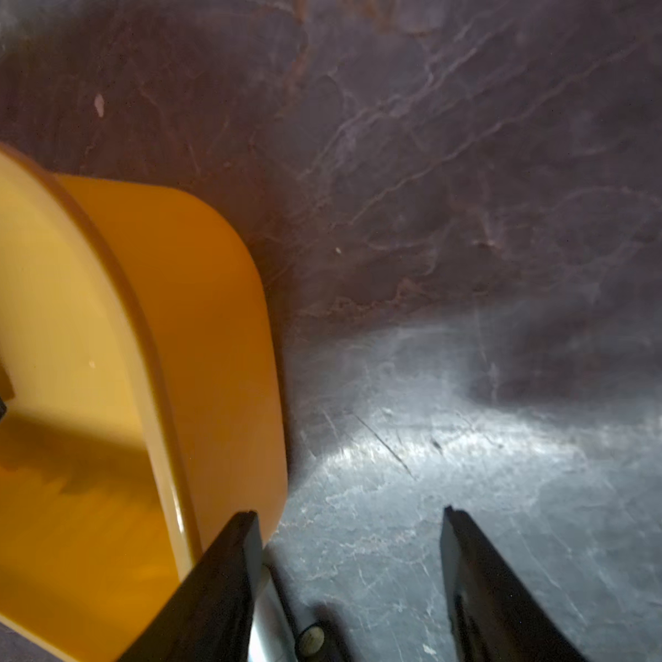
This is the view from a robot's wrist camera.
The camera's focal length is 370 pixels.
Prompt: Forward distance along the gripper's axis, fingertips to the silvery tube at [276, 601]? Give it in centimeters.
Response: 4.2 centimeters

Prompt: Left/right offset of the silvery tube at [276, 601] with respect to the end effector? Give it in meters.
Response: 0.035 meters left

